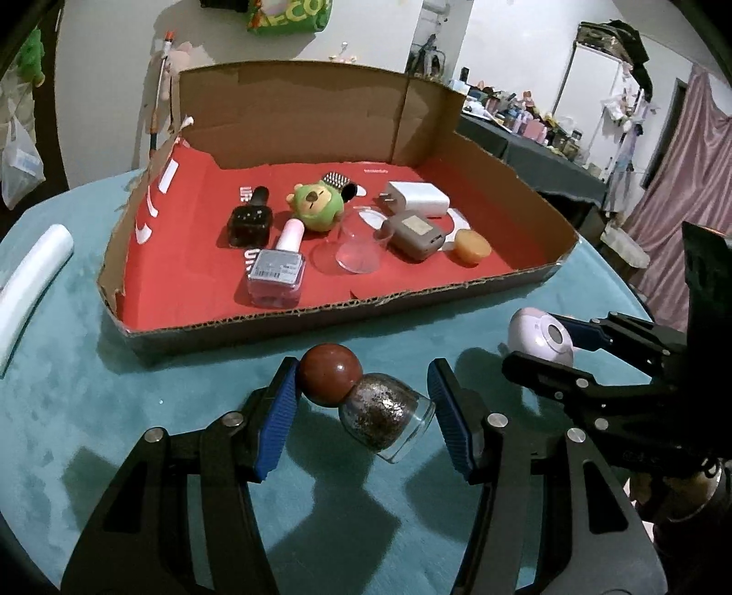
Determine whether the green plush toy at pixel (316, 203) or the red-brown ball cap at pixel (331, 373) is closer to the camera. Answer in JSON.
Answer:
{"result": "red-brown ball cap"}
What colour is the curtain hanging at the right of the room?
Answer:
The curtain is pink.
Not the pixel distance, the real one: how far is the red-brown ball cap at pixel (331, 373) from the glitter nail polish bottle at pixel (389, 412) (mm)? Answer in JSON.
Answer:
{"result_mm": 26}
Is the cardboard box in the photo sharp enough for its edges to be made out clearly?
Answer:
Yes, the edges of the cardboard box are clear to see.
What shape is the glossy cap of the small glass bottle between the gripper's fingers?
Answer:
Round, like a ball
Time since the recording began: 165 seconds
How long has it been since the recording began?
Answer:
It has been 165 seconds since the recording began.
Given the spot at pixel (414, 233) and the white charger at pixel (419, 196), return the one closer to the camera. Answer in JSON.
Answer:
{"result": "spot at pixel (414, 233)"}
